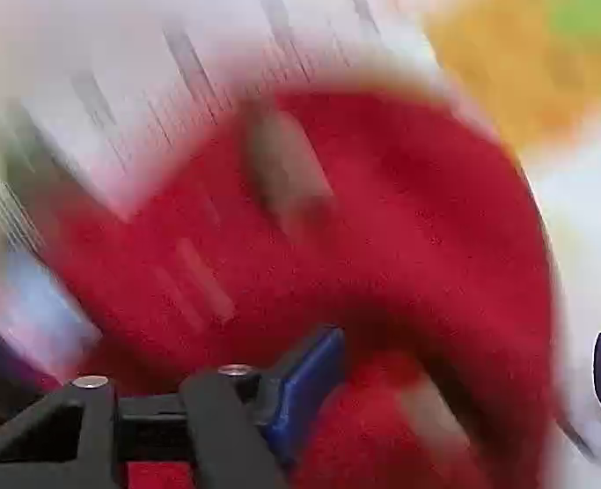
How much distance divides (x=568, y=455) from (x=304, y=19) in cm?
50.7

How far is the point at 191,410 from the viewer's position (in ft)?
0.301

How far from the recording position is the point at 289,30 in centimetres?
62.9

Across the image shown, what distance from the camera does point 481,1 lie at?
2.209ft

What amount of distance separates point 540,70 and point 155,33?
0.392 m

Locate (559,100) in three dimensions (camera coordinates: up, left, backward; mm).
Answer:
(141, -250, -592)

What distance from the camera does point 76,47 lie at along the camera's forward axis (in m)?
0.601

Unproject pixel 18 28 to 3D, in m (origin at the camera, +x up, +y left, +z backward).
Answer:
(0.203, 0.294, -0.593)

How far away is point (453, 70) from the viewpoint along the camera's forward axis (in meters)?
0.636

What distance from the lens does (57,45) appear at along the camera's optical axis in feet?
1.961

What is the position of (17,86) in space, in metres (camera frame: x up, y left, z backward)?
(0.143, 0.286, -0.590)

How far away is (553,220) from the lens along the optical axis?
45.6 cm

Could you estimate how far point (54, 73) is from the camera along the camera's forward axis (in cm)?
59.5

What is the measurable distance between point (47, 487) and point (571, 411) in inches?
10.68

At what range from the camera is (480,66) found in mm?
633
